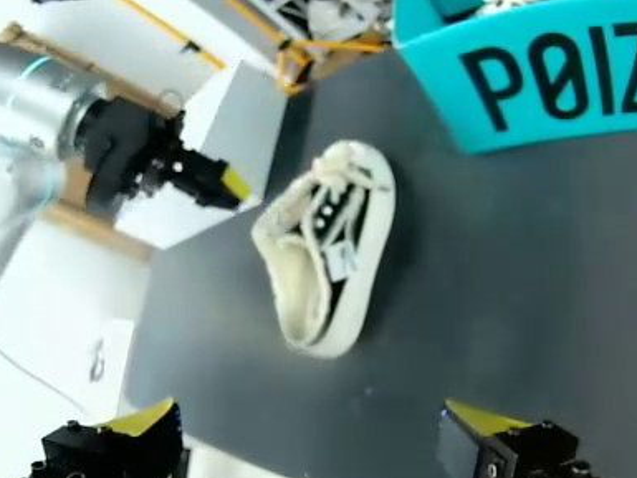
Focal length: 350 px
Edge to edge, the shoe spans 5.3 inches.
